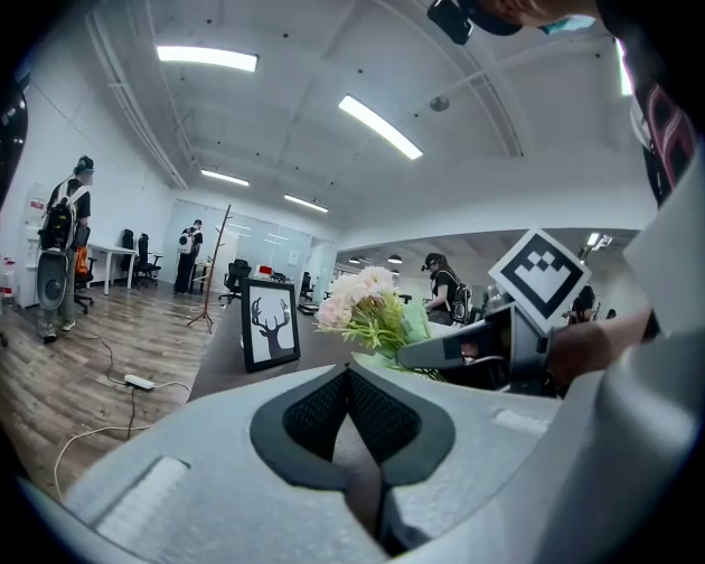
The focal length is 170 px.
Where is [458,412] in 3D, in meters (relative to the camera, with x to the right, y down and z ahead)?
(0.040, 0.049, 0.049)

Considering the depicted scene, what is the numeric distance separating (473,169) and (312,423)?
3593 mm

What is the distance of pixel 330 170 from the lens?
3639 mm

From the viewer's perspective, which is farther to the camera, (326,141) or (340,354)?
(326,141)

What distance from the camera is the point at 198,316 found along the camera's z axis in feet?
7.10

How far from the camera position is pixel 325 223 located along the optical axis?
536.0 cm

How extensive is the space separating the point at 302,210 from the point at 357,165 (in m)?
2.40

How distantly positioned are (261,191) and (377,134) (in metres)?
3.70

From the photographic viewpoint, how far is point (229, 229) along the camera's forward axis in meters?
3.97

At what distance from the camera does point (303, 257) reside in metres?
5.17

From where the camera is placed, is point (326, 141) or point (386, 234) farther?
point (386, 234)

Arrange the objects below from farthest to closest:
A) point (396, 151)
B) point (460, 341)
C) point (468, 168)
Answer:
point (396, 151), point (468, 168), point (460, 341)

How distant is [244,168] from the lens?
367.8 centimetres

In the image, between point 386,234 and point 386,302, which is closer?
point 386,302

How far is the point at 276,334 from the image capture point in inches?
15.34

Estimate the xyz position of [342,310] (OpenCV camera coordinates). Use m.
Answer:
(-0.010, 0.031, 0.183)

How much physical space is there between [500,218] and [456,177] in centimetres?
115.5

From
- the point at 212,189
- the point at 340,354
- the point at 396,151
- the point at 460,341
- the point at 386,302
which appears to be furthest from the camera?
the point at 212,189

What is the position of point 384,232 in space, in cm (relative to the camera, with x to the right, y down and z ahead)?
(78.3, -122.2, 401.8)

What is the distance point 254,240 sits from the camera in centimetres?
434.6

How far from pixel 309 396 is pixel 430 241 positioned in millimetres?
3550

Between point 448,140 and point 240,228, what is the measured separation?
205.13 inches

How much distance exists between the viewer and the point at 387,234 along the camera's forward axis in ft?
12.84
